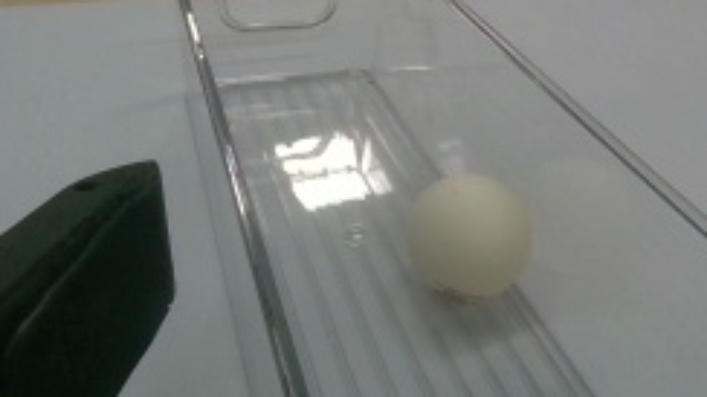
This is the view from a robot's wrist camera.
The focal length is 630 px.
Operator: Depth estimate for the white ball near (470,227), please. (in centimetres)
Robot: 19.4
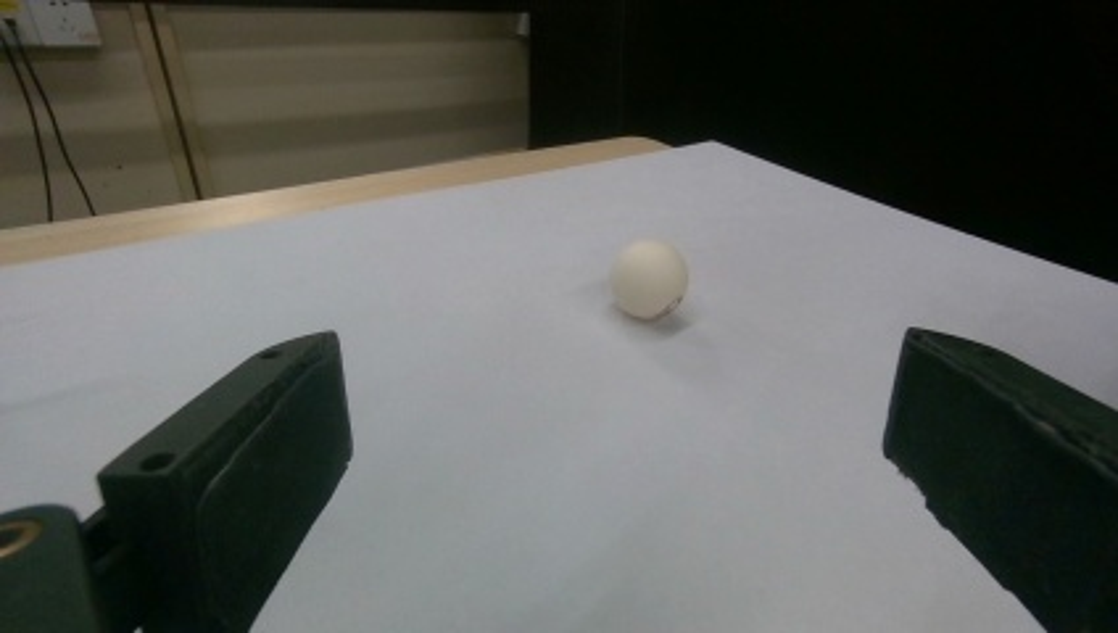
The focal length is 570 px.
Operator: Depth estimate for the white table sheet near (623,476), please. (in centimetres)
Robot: 20.8
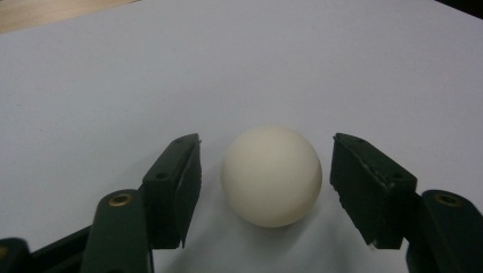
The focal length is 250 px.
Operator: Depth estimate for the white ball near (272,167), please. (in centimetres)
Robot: 8.2
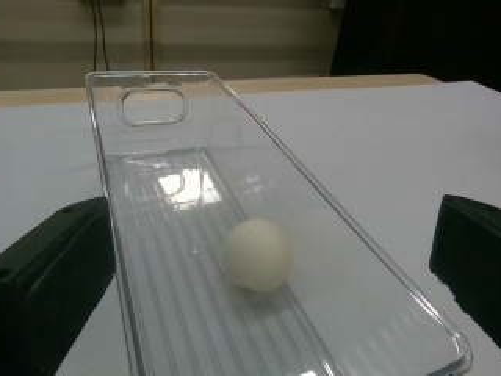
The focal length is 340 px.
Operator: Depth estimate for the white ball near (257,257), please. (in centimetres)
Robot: 18.2
